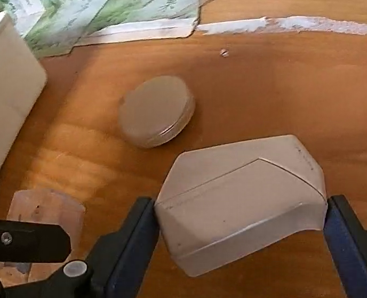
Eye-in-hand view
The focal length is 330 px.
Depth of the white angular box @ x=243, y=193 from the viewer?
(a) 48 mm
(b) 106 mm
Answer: b
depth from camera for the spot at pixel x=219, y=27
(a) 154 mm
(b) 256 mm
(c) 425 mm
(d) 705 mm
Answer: b
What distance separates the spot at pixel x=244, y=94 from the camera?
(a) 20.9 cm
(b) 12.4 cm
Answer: a
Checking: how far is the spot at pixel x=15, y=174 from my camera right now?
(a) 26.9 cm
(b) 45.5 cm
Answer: a
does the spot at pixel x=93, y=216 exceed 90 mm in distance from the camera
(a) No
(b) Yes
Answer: b
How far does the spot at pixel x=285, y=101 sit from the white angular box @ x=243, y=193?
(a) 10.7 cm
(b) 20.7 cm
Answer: a
